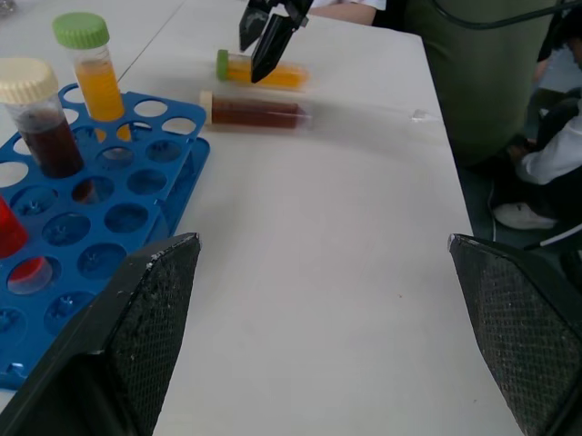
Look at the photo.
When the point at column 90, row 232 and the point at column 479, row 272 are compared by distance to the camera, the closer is the point at column 479, row 272.
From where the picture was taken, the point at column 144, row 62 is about 0.437 m away.
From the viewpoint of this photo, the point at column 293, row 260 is 0.286 m away.
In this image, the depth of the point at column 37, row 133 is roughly 0.222 m.
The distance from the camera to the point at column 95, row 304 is 0.064 m.
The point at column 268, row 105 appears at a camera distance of 0.375 m.
